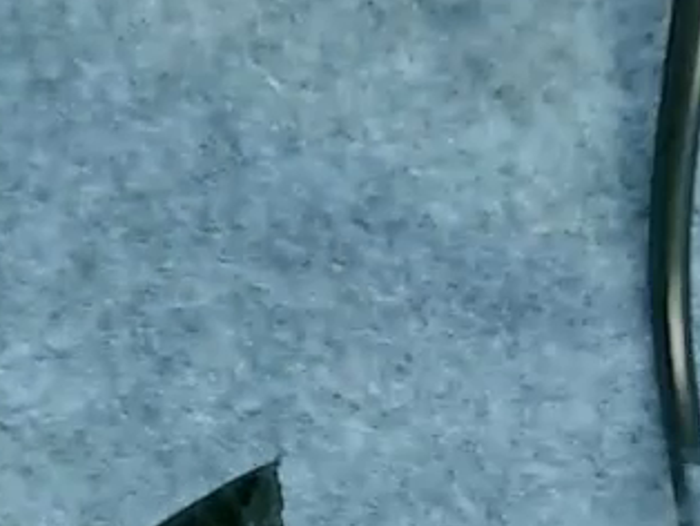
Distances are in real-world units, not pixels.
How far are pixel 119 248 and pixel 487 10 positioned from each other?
0.060 metres

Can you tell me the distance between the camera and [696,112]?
0.136 meters

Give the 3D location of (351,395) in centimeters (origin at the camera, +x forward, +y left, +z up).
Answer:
(14.9, 0.0, -2.0)

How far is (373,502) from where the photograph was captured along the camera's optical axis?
6.02 inches

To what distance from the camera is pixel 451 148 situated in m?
0.140

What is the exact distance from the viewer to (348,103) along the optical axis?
13.8cm

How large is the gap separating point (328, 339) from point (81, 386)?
4.0 cm

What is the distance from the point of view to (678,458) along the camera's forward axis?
15.0 centimetres

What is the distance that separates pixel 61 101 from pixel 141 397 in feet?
0.147

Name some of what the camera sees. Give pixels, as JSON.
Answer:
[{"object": "black cord", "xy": [683, 268]}]

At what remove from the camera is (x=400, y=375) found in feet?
0.494

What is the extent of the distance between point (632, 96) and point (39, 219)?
8.3cm

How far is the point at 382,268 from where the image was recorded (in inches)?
5.64

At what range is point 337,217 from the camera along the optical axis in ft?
0.466

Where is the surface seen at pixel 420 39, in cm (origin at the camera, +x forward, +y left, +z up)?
(13.9, -0.9, 3.0)
